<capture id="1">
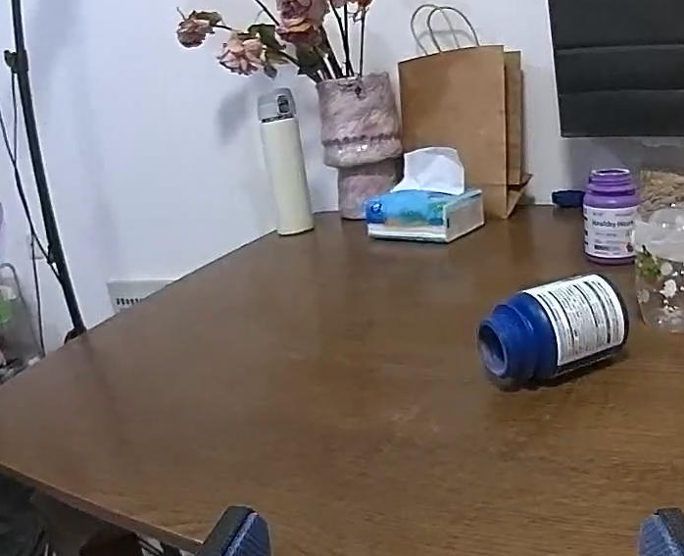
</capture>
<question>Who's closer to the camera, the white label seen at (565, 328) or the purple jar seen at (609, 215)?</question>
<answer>the white label</answer>
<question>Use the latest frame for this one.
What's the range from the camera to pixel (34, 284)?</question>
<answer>roughly 186.6 centimeters</answer>
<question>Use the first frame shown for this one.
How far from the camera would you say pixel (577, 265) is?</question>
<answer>roughly 63.0 centimeters</answer>
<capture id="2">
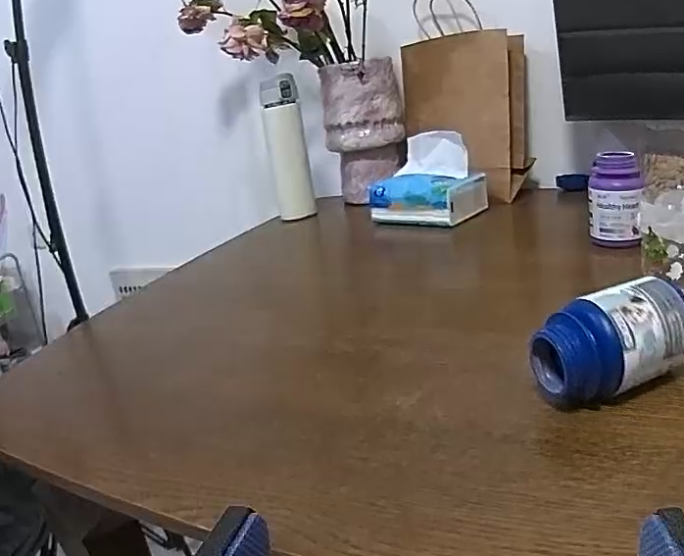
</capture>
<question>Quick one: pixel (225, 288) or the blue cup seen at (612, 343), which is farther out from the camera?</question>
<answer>pixel (225, 288)</answer>
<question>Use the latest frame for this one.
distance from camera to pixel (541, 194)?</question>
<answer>roughly 88.5 centimeters</answer>
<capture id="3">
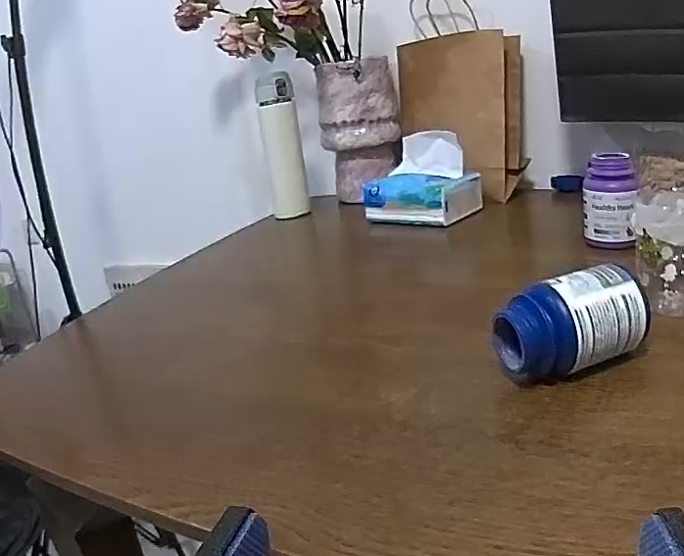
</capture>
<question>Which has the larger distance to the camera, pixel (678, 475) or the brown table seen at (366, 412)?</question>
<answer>the brown table seen at (366, 412)</answer>
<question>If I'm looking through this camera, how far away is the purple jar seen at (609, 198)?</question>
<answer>roughly 58.8 centimeters</answer>
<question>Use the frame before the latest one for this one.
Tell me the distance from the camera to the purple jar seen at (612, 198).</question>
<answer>roughly 58.6 centimeters</answer>
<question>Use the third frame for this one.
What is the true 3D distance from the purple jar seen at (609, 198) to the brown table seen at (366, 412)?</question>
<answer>roughly 37.6 centimeters</answer>
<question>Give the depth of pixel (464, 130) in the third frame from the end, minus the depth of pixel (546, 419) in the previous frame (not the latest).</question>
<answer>56.0 centimeters</answer>
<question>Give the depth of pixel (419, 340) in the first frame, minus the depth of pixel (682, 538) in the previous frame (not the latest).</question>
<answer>42.3 centimeters</answer>
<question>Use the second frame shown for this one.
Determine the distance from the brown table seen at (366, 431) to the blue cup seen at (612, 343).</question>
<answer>roughly 15.9 centimeters</answer>
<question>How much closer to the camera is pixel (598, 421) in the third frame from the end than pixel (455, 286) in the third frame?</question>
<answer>22.9 centimeters</answer>
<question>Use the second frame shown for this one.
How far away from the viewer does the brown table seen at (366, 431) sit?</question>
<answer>roughly 36.6 centimeters</answer>
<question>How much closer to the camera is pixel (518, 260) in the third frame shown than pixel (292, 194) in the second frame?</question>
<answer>36.5 centimeters</answer>
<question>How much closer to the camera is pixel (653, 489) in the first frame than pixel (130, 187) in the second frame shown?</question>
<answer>120.1 centimeters</answer>
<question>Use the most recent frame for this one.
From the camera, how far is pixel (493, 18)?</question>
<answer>roughly 88.9 centimeters</answer>
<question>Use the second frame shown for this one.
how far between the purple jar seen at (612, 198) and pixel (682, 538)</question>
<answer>roughly 56.4 centimeters</answer>
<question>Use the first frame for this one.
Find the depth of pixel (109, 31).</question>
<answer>roughly 133.6 centimeters</answer>
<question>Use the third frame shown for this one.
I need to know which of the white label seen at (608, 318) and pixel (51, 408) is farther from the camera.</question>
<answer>pixel (51, 408)</answer>
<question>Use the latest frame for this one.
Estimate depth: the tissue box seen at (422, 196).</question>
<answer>roughly 78.3 centimeters</answer>
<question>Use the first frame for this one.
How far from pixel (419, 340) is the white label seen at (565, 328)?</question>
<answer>roughly 15.8 centimeters</answer>
